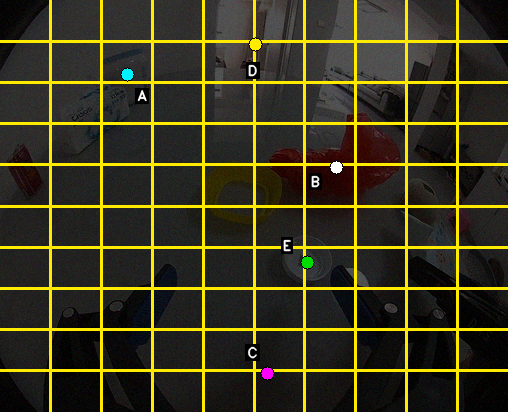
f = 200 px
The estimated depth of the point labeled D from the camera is 391.0 cm.
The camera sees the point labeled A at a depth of 31.5 cm.
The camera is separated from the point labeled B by 17.8 cm.
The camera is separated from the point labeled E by 15.5 cm.
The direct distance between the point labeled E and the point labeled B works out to 9.6 cm.
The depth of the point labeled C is 9.9 cm.
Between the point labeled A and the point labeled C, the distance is 60.0 cm.
